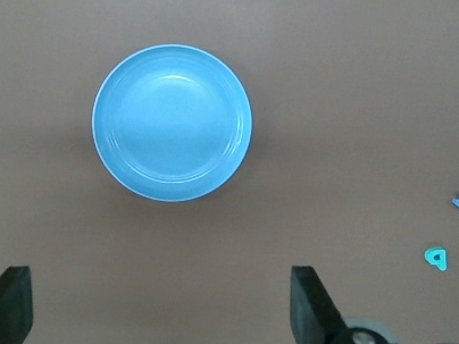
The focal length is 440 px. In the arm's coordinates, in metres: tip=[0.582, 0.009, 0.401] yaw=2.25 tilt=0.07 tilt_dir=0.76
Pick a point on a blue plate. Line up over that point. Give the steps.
Blue plate: pixel (172, 122)
Spot straight below the gripper: (180, 109)
Offset right in the picture ≈ -0.011 m
Offset up in the picture ≈ -0.015 m
Picture right, in the arm's axes = (cos(yaw), sin(yaw)) = (cos(2.25), sin(2.25)) = (-0.628, 0.778)
Picture up, in the arm's axes = (-sin(yaw), cos(yaw)) = (-0.778, -0.628)
Move = offset right * picture right + offset up * picture up = -0.011 * (-0.628, 0.778) + (-0.015) * (-0.778, -0.628) = (0.019, 0.001) m
Target = tip + move = (0.582, 0.009) + (0.019, 0.001) = (0.601, 0.010) m
Length of the move = sqrt(0.019^2 + 0.001^2) = 0.019 m
Lined up before moving (within 0.02 m)? 0.019 < 0.02, so yes
